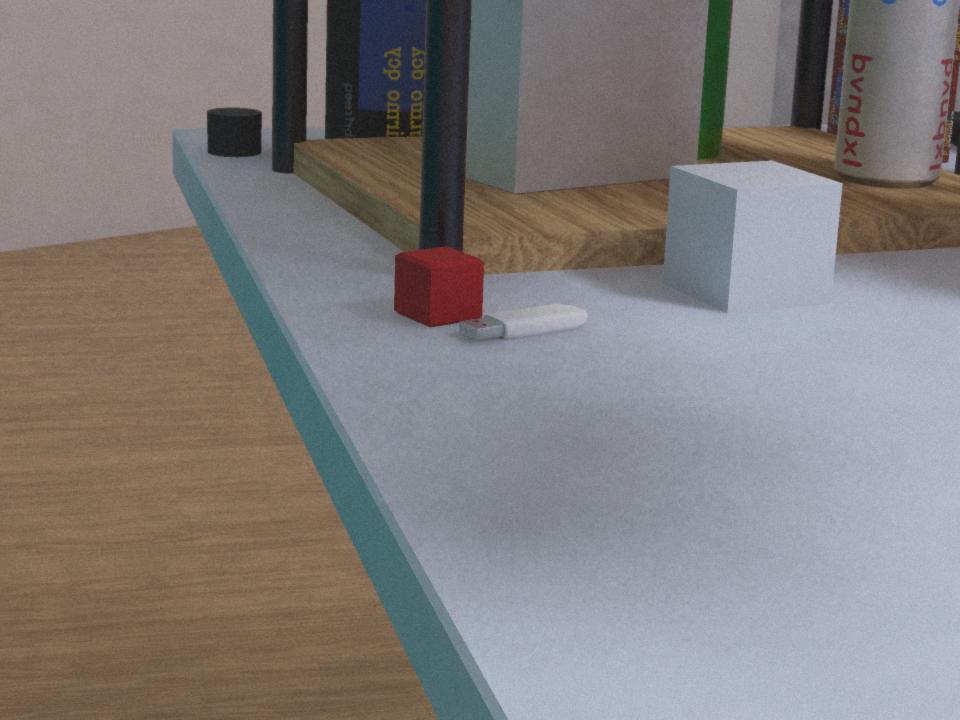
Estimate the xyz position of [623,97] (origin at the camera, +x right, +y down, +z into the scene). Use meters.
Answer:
(0.069, -0.126, 0.877)

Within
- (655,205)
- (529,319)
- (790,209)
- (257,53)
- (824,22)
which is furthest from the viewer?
(257,53)

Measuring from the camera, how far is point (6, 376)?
2704 mm

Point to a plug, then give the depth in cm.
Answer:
[524, 322], 68.1 cm

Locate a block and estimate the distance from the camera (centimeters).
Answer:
(438,286), 68.7 centimeters

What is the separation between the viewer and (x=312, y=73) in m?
3.803

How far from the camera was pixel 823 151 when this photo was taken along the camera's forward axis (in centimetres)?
100.2

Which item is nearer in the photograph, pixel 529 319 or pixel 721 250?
pixel 529 319

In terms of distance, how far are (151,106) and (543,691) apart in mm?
3278

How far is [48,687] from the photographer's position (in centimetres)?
177.0

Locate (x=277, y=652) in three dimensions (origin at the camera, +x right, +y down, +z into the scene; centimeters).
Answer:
(-20.7, 29.9, 186.2)

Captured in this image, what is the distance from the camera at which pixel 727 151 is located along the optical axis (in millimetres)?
990

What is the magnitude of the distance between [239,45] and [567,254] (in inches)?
117.64

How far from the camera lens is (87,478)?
2.314m

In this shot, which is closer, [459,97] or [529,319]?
[529,319]

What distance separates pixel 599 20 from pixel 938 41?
169 millimetres

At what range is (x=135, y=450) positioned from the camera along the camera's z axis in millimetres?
2420

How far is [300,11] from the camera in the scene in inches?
37.25

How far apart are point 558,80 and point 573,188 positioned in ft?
0.177
